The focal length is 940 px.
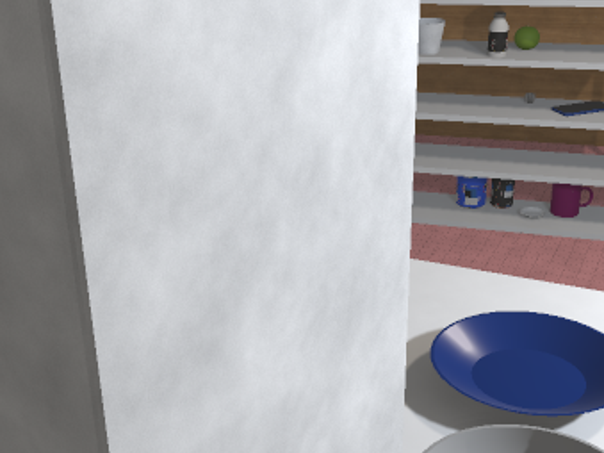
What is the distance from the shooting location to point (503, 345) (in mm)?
902

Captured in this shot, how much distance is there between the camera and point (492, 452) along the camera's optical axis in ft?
2.339

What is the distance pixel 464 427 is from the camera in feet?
2.603

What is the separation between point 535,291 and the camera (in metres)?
1.013

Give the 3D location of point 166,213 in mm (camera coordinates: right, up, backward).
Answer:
(-52, 5, -360)

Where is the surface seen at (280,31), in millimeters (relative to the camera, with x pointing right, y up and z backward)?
(-9, 82, -399)

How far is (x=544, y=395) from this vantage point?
0.829m

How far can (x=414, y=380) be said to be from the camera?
0.858 meters

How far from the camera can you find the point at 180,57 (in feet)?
1.142

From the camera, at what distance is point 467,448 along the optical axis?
709 mm
